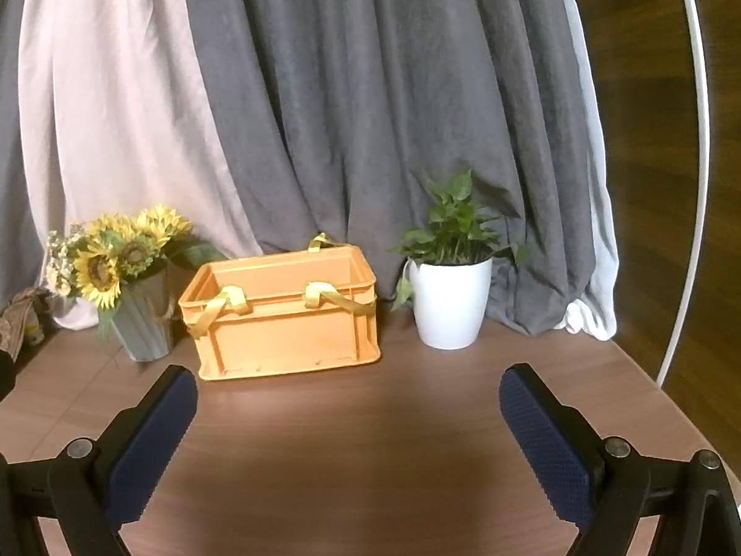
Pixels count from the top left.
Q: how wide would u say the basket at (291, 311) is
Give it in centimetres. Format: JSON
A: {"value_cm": 28.1}
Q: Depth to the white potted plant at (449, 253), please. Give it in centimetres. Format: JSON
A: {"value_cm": 58.1}
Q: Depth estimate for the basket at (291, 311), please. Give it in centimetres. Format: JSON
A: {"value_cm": 53.0}
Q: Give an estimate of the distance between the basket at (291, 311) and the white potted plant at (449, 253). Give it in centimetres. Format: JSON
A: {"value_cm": 25.7}
